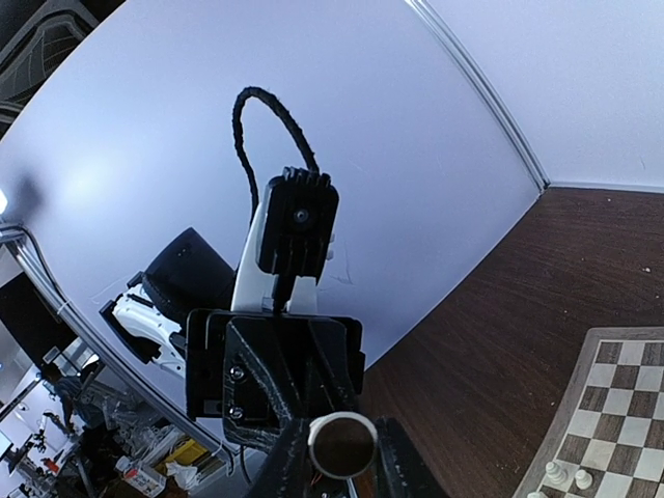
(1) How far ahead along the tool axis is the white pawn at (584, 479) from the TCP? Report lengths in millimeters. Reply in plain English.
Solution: Projected onto the approach axis, the distance from the fingertips to the white pawn at (584, 479) comes to 52 mm.
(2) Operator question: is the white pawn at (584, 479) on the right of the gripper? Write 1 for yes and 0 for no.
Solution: 1
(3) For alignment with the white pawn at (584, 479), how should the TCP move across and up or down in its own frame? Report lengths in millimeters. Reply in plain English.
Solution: The in-plane displacement from the gripper axis to the white pawn at (584, 479) amounts to 226 mm to the right and 198 mm down.
